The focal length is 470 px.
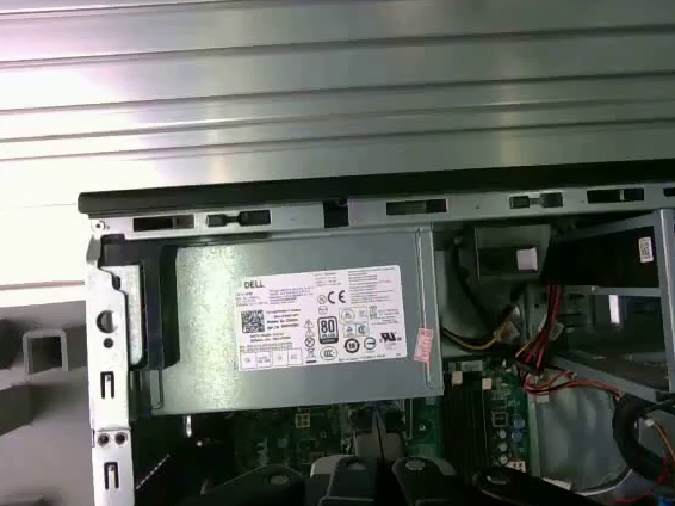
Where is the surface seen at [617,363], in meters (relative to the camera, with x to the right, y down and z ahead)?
(0.174, 0.069, 0.286)

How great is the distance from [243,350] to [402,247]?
8.6cm

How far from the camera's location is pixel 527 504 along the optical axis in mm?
98

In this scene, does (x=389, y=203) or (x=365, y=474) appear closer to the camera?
(x=365, y=474)

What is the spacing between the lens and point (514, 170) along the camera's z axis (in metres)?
0.21

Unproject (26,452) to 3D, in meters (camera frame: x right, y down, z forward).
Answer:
(-0.238, 0.153, 0.359)

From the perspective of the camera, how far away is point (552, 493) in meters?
0.10

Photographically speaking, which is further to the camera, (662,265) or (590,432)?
(590,432)

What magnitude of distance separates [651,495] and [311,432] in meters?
0.26

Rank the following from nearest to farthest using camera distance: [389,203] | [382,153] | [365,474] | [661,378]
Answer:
1. [365,474]
2. [389,203]
3. [661,378]
4. [382,153]

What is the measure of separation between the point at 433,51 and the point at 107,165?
27.8cm

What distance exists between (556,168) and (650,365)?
0.486 ft

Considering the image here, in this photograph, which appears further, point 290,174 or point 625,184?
point 290,174

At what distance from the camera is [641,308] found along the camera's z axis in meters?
0.36

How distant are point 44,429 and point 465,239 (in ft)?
1.17

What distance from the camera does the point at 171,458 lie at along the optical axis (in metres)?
0.25

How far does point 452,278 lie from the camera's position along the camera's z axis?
1.205ft

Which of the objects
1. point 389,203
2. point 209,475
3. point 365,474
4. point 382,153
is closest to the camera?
point 365,474

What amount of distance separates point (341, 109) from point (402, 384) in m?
0.25

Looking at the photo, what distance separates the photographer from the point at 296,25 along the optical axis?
38.7 cm

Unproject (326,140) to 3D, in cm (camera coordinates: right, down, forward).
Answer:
(-0.9, -9.0, 38.1)

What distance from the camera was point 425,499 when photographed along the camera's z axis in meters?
0.10

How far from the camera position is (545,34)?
1.274 ft
